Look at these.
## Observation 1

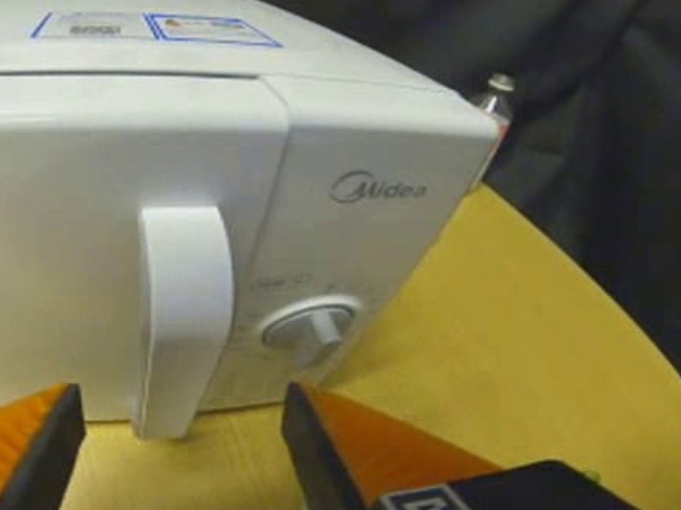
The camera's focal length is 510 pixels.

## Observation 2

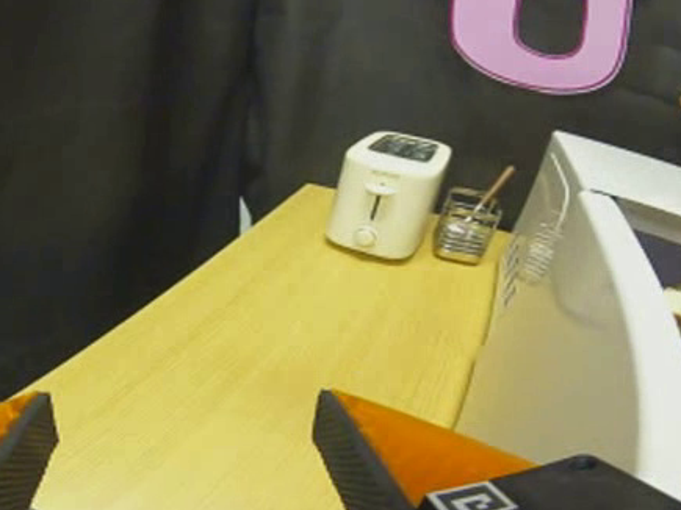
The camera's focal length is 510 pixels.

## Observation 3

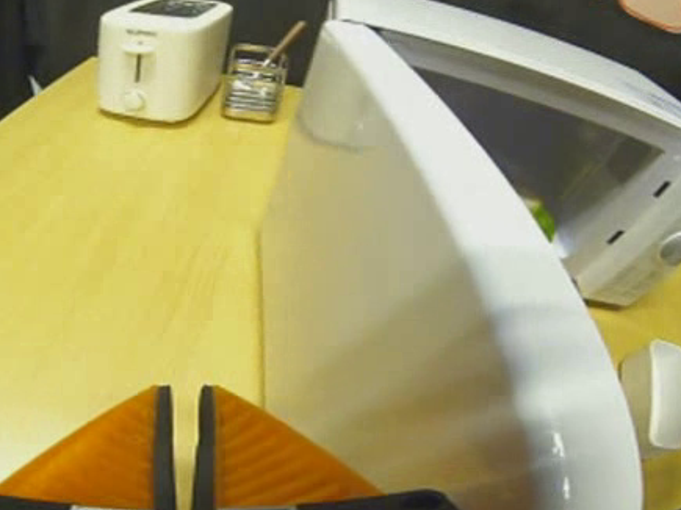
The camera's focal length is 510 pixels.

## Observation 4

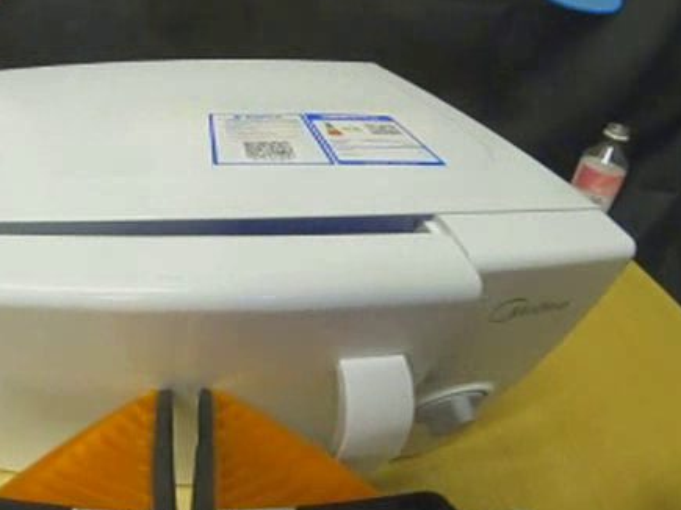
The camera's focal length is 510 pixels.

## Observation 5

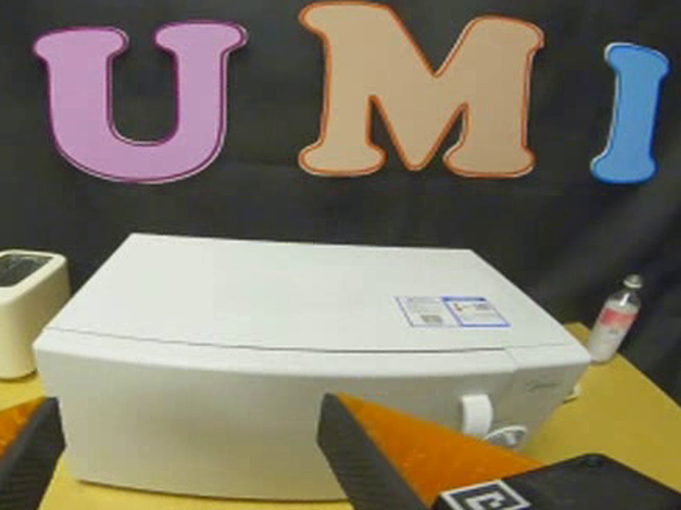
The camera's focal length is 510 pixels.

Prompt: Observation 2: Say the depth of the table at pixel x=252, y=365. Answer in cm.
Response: About 46.1 cm

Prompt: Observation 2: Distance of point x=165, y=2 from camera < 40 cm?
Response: No

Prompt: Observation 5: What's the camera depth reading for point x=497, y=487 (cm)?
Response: About 9.3 cm

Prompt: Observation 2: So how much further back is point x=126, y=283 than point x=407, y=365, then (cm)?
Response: About 16.8 cm

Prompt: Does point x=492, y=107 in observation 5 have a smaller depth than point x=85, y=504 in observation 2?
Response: No

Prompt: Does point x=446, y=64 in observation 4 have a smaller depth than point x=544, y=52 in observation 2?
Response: Yes

